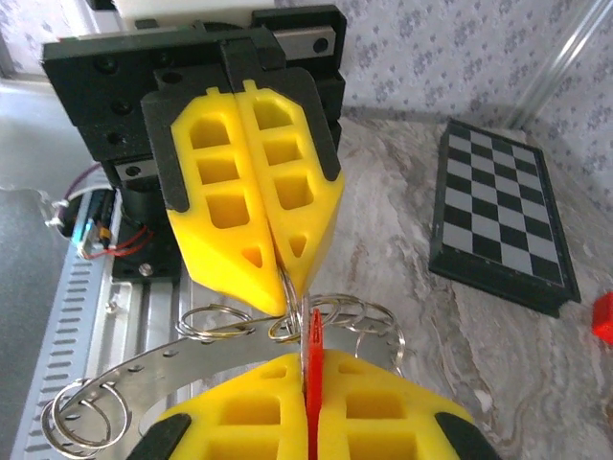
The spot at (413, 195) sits 59.1 centimetres from the camera.
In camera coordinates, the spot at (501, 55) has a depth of 74.3 centimetres.
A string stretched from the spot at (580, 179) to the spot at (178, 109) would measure 86.6 centimetres.
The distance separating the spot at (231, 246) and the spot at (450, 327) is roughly 40.4 centimetres.
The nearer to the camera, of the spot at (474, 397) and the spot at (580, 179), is the spot at (474, 397).
